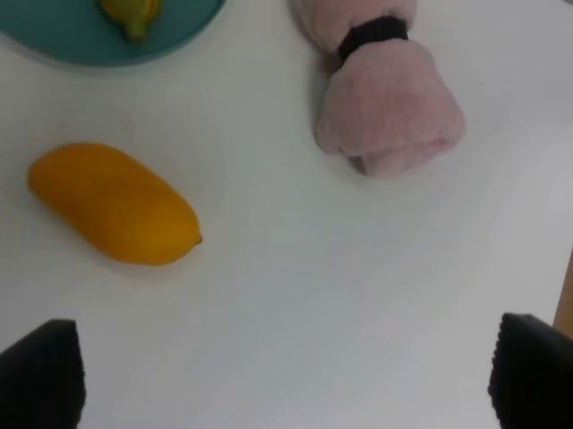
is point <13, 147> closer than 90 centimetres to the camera Yes.
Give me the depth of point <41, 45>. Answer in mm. Roughly 396 millimetres.
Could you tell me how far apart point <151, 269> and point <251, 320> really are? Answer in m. Roughly 0.082 metres.
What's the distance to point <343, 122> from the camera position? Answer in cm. Roughly 40.5 centimetres.
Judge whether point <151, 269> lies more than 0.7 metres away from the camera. No.
